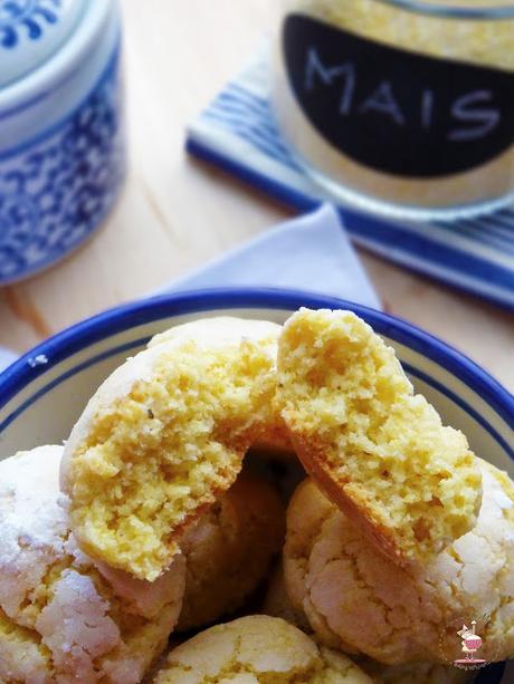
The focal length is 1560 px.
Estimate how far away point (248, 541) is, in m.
0.443
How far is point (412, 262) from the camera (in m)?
0.603
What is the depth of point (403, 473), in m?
0.385
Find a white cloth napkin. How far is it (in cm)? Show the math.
Pixel: (291, 262)
Opposite edges: (159, 291), (358, 258)
Span in the image = sqrt((358 - 159)^2 + (291 - 258)^2) = 202 px
Actual span ≈ 7.5 cm
Distance = focal length * actual span / span in the image = 1560 * 7.5 / 202 = 57.9 cm
